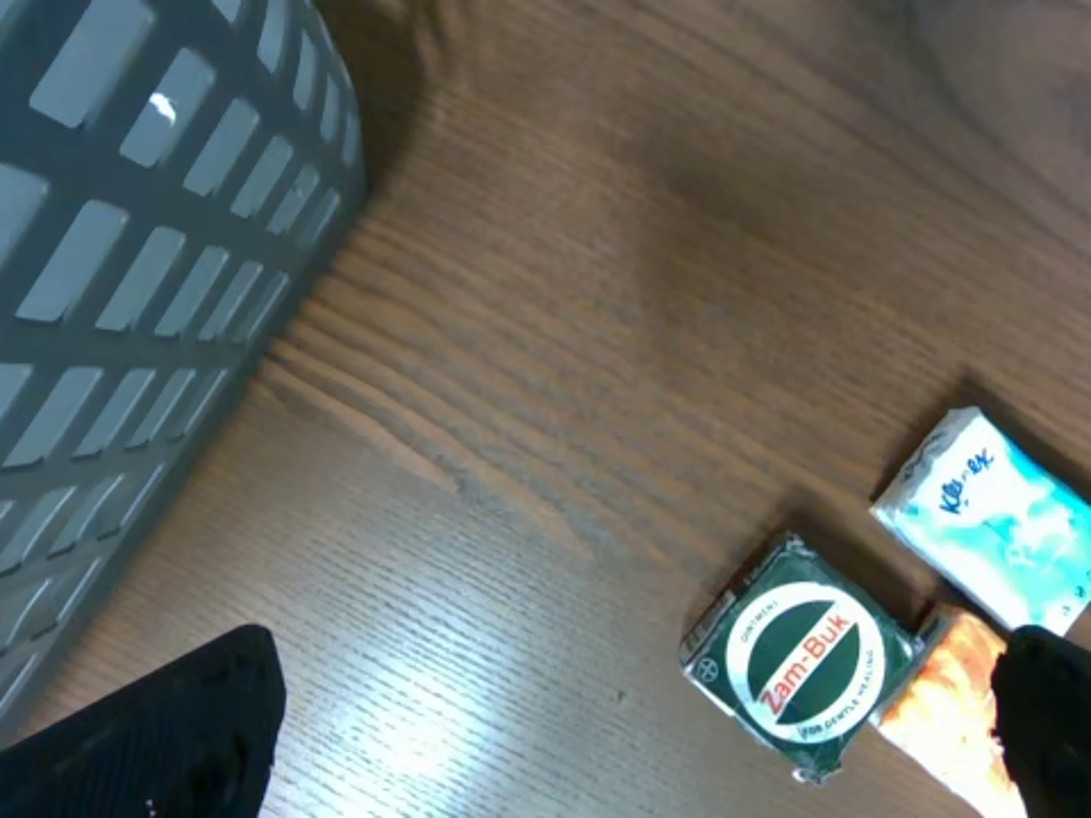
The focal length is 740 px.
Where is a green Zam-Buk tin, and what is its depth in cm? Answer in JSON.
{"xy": [796, 655], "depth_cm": 26.0}
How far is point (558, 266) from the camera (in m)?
0.29
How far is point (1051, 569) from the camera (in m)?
0.26
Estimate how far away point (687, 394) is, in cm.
28.8
